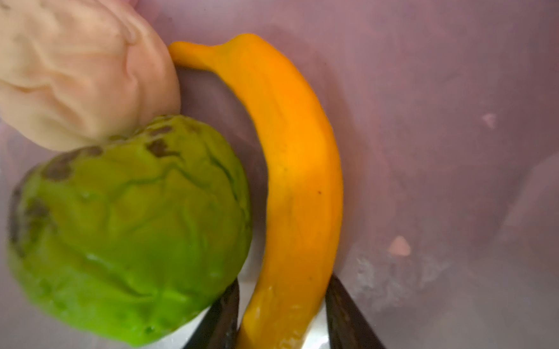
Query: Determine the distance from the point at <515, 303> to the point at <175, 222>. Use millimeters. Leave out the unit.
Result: 133
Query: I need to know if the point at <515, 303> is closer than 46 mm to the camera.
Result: no
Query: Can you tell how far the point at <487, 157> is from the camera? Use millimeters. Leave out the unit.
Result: 86
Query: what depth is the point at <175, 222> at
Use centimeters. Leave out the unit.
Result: 6.5
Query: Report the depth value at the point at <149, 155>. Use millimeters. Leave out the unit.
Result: 67
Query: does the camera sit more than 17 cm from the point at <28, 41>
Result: no
